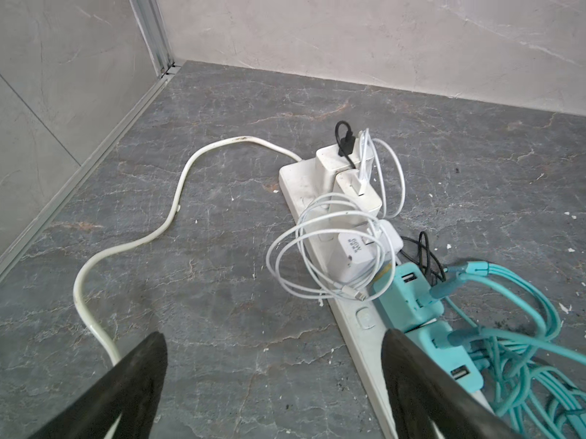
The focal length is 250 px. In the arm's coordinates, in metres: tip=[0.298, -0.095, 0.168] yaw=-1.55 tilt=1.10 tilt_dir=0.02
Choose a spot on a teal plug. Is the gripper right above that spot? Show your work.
Teal plug: at (407, 293)
Where the gripper would land: (273, 379)
Gap right in the picture ≈ 0.100 m
Gap up in the picture ≈ 0.045 m
Picture right, in the arm's axes = (cos(yaw), sin(yaw)) = (cos(-1.55), sin(-1.55)) = (0.021, -1.000)
Picture up, in the arm's axes = (-sin(yaw), cos(yaw)) = (1.000, 0.021)
Move = gap right * picture right + gap up * picture up = 0.100 * (0.021, -1.000) + 0.045 * (1.000, 0.021) = (0.047, -0.099) m
Target = tip + move = (0.298, -0.095) + (0.047, -0.099) = (0.345, -0.194) m
Length of the move = sqrt(0.047^2 + (-0.099)^2) = 0.110 m
Lined up (within 0.02 m)? 0.110 >= 0.02, so no
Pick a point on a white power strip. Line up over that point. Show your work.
White power strip: at (361, 334)
Where the gripper would land: (273, 379)
Gap right in the picture ≈ 0.077 m
Gap up in the picture ≈ 0.028 m
Picture right, in the arm's axes = (cos(yaw), sin(yaw)) = (cos(-1.55), sin(-1.55)) = (0.021, -1.000)
Picture up, in the arm's axes = (-sin(yaw), cos(yaw)) = (1.000, 0.021)
Move = gap right * picture right + gap up * picture up = 0.077 * (0.021, -1.000) + 0.028 * (1.000, 0.021) = (0.030, -0.076) m
Target = tip + move = (0.298, -0.095) + (0.030, -0.076) = (0.328, -0.171) m
Length of the move = sqrt(0.030^2 + (-0.076)^2) = 0.082 m
Lined up before moving (within 0.02 m)? 0.082 >= 0.02, so no
